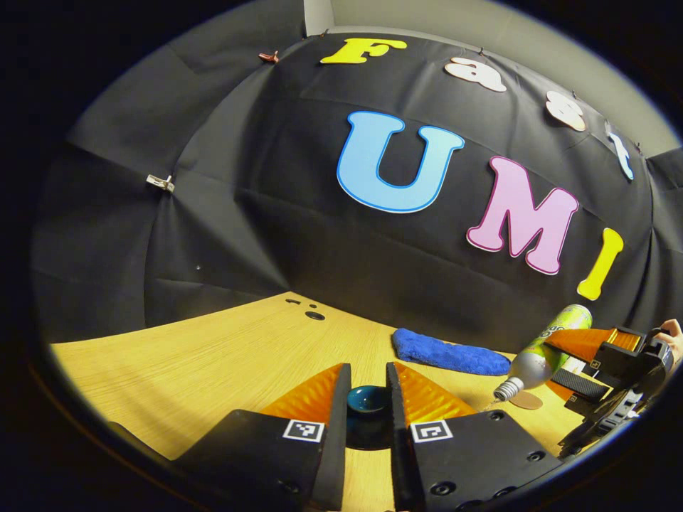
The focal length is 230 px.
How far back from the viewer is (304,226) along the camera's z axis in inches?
25.25

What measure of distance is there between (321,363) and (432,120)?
0.764m

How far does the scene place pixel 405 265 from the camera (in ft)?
1.928

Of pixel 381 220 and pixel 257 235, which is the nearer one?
pixel 381 220

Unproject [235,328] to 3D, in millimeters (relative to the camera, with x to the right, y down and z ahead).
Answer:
(-192, 143, 354)

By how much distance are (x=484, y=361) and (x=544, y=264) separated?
369mm

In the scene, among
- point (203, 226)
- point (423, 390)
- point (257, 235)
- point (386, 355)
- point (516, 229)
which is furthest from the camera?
point (257, 235)

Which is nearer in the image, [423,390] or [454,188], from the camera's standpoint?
[423,390]

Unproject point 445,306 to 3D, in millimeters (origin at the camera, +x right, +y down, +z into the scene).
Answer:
(289, 163, 574)

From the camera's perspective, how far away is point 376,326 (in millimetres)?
623

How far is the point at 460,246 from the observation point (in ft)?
1.775

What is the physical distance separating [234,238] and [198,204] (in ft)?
0.542

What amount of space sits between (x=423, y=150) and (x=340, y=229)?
0.352 metres

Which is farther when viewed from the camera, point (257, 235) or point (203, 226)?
point (257, 235)

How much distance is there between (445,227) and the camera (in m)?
0.549

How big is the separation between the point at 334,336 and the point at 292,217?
387 millimetres

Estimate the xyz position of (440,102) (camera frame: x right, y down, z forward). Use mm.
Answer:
(298, -574, 527)

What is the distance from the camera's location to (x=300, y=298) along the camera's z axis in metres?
0.696

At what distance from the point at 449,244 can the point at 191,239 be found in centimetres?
71.9

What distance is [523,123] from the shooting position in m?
0.450

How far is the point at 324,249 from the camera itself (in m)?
0.641

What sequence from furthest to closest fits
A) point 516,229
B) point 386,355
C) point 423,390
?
point 516,229, point 386,355, point 423,390

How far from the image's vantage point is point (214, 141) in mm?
528
